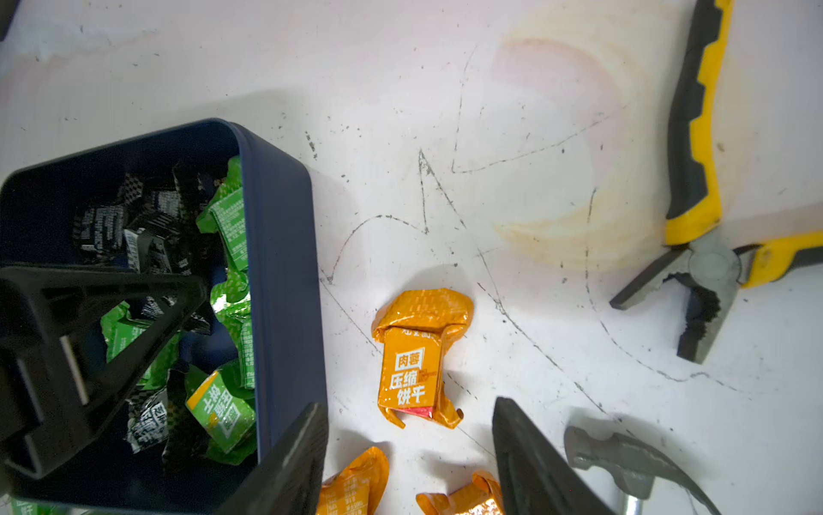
In this shot, the vertical image direction of the navy storage box at 109,478 with respect to the orange packet at 424,320 is down.
Since the orange packet at 424,320 won't move, the green packet at 224,413 must go to the right in the image to meet it.
To get to the spot where the green packet at 224,413 is, the navy storage box at 109,478 should go, by the camera's axes, 7.3cm to the right, 3.9cm up and 0.0cm back.
